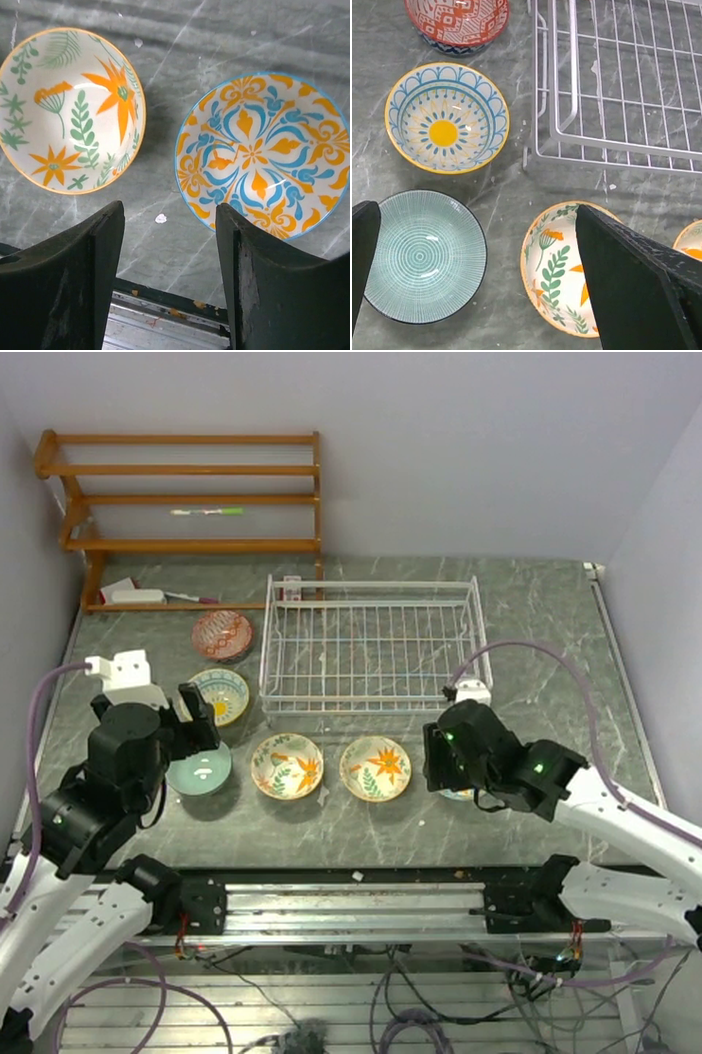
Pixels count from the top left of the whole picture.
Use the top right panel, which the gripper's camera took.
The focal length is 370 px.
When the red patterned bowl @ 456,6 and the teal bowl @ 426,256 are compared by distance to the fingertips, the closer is the teal bowl.
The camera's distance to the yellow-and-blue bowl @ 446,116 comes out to 0.413 m.
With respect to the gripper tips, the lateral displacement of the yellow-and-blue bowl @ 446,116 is 0.041 m left.
